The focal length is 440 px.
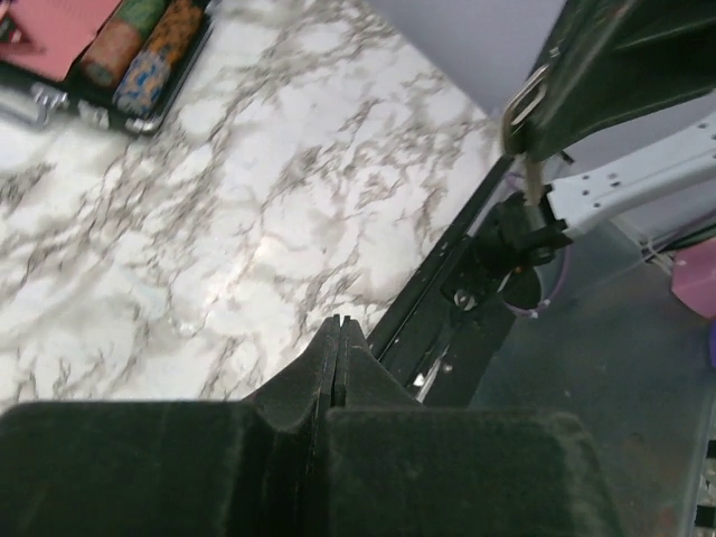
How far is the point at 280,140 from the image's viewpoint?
576 mm

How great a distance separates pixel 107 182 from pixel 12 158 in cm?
8.9

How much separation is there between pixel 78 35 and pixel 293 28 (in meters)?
0.294

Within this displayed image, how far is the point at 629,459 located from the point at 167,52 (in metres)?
0.804

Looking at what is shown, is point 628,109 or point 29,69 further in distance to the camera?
point 29,69

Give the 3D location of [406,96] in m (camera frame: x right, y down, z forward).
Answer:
(0.073, -0.283, 0.697)

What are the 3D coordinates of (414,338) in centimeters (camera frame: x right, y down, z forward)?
(6.7, 8.1, 55.0)

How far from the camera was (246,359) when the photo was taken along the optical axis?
0.465 m

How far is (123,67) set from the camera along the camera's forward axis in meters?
0.485

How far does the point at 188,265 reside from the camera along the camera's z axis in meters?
0.475

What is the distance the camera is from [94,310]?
0.425 meters

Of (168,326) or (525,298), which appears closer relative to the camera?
(168,326)

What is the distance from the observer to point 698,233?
2.361 feet

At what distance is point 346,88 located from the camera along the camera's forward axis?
653 mm

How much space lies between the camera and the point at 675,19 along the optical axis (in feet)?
0.428

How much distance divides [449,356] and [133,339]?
0.362 metres

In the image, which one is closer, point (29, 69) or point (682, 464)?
point (29, 69)

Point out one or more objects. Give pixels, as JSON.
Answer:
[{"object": "keyring", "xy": [519, 106]}]
